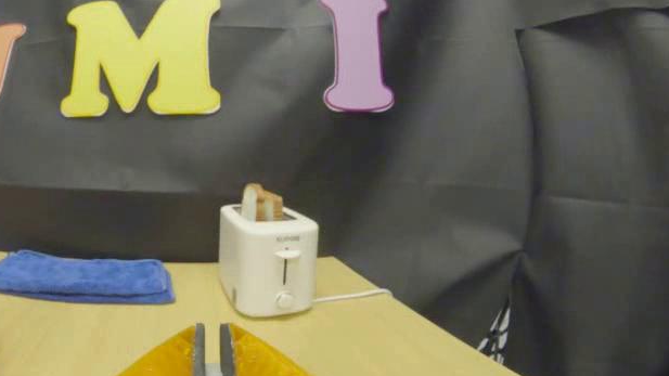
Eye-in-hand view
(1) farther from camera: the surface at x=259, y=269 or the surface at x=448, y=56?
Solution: surface at x=448, y=56
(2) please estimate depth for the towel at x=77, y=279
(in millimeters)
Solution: 489
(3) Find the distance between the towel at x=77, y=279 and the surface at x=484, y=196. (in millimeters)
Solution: 815
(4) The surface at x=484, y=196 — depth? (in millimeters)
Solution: 722
